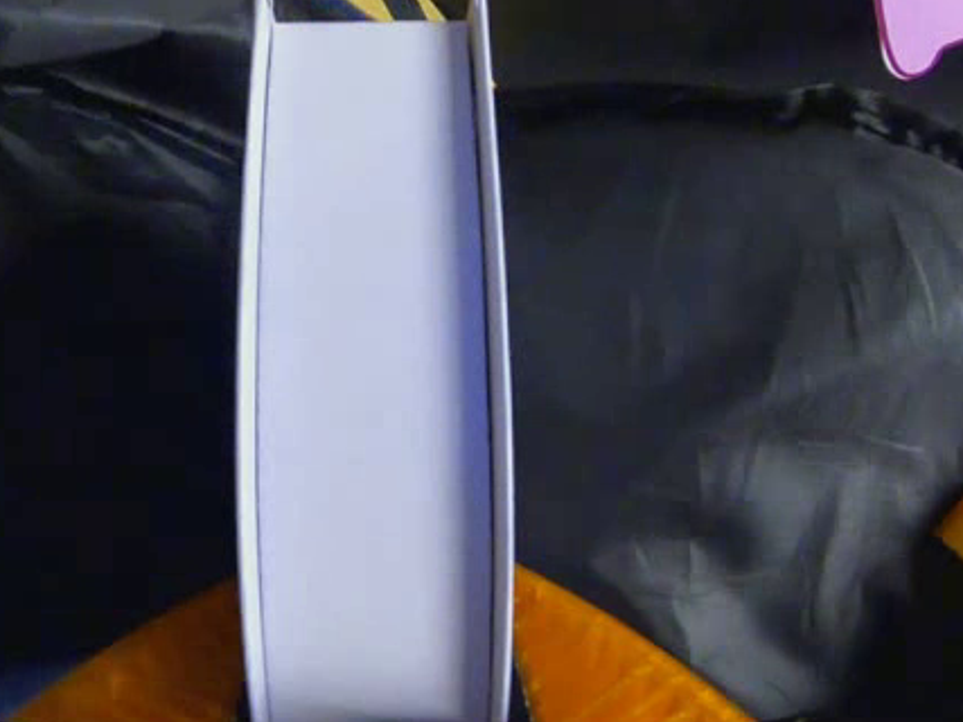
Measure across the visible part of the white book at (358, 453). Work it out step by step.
Real size ≈ 4.0 cm
Edge pixels: (235, 457), (512, 450)
Size in the image = sqrt((512 - 235)^2 + (457 - 450)^2) = 277 px
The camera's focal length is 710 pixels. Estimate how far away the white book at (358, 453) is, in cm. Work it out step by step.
Depth = focal length * real size / size in the image = 710 * 4.0 / 277 = 10.3 cm
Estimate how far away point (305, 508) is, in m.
0.10
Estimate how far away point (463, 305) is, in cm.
10.6
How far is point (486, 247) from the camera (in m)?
0.11
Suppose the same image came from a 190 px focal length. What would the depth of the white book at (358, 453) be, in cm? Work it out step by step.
Depth = focal length * real size / size in the image = 190 * 4.0 / 277 = 2.7 cm
